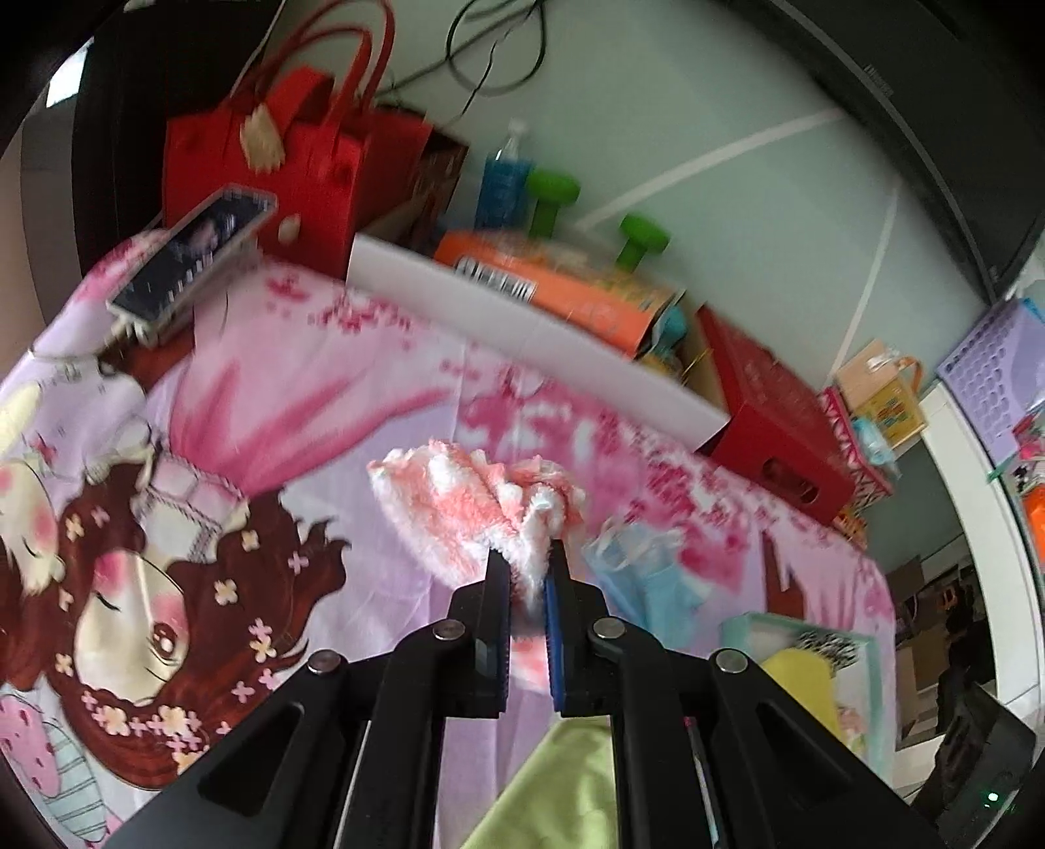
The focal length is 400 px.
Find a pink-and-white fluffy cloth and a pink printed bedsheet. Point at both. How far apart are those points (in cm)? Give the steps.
Pink-and-white fluffy cloth: at (455, 505), depth: about 12.5 cm
Pink printed bedsheet: at (194, 529), depth: about 15.5 cm
Offset across the image: about 15.1 cm
Depth offset = 15.5 - 12.5 = 3.0 cm
Total distance = sqrt(offset across the image^2 + depth offset^2) = sqrt(15.1^2 + 3.0^2) = 15.4 cm
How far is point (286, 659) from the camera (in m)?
0.146
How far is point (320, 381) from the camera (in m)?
0.241
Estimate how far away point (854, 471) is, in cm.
53.2
